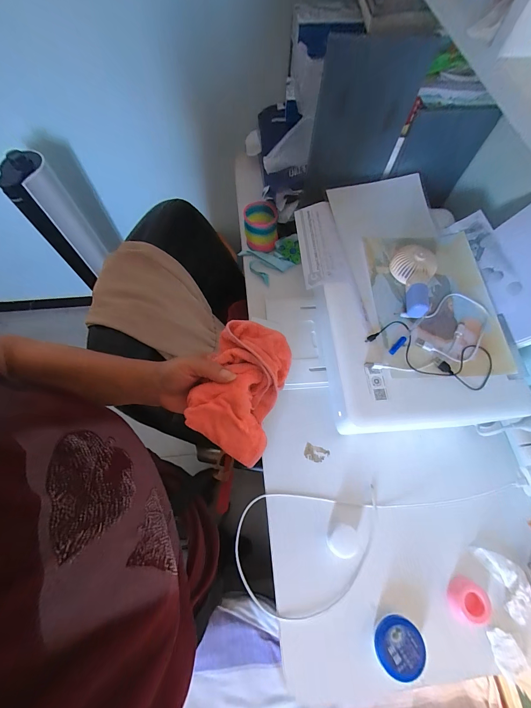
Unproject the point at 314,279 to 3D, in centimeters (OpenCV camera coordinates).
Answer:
(9.4, -14.2, 56.8)

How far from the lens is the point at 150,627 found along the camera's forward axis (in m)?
0.203

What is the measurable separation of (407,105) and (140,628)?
0.866 m

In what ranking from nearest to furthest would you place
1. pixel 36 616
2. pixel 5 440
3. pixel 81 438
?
pixel 36 616 < pixel 5 440 < pixel 81 438

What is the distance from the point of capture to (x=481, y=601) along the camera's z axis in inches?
19.03

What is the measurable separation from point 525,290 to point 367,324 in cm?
27.6

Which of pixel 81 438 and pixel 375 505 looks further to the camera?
pixel 375 505

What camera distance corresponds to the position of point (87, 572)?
0.641 feet

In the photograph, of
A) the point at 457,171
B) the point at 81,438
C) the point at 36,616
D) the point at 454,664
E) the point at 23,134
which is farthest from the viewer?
the point at 23,134

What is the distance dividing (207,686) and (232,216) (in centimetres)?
133.4

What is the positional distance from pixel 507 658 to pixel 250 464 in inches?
20.89

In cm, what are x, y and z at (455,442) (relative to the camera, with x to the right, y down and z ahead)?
(37.8, 17.6, 59.3)

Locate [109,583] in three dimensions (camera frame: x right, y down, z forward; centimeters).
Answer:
(-10.5, 15.5, 20.2)

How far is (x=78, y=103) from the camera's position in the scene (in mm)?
794

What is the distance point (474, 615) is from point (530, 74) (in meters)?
0.719

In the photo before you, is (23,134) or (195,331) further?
(23,134)

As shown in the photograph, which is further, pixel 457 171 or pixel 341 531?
pixel 457 171

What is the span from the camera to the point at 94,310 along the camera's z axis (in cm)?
49.5

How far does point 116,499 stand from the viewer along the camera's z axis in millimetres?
245

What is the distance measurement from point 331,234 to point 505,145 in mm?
416

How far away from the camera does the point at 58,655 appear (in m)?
0.159

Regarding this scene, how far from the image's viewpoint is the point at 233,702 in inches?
26.21

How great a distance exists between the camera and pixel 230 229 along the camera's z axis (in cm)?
115.8
